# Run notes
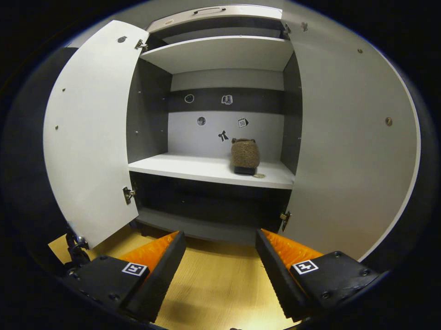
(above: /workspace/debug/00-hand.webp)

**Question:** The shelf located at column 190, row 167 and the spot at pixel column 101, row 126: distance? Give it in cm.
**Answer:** 28.4 cm.

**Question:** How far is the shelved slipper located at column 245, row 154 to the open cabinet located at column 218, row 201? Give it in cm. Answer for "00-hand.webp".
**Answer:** 31.0 cm.

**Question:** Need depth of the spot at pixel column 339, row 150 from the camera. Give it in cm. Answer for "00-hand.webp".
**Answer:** 14.9 cm.

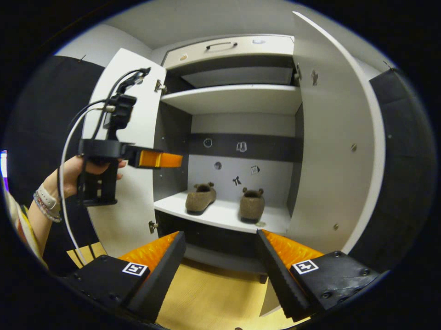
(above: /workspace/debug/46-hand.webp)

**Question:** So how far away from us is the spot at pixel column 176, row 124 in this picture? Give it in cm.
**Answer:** 60.4 cm.

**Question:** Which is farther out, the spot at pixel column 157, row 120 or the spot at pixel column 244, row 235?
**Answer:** The spot at pixel column 244, row 235.

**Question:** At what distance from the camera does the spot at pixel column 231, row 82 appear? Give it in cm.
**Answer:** 62.1 cm.

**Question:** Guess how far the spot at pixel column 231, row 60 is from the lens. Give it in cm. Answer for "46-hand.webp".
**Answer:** 40.0 cm.

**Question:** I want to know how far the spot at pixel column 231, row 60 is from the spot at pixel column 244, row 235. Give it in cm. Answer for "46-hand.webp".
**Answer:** 83.5 cm.

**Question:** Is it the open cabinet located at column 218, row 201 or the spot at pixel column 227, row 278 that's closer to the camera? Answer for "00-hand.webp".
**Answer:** The spot at pixel column 227, row 278.

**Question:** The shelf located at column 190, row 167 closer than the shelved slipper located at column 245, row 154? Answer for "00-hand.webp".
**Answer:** No.

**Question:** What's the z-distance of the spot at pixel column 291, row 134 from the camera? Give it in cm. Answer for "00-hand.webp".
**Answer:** 41.7 cm.

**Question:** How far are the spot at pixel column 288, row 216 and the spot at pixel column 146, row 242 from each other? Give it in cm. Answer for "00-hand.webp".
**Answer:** 49.3 cm.

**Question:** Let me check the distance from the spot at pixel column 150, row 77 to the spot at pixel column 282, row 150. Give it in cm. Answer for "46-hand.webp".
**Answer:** 62.3 cm.

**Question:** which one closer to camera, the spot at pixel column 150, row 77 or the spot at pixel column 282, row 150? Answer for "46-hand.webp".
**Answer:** The spot at pixel column 150, row 77.

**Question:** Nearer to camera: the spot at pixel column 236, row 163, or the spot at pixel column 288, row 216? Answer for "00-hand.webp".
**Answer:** The spot at pixel column 288, row 216.

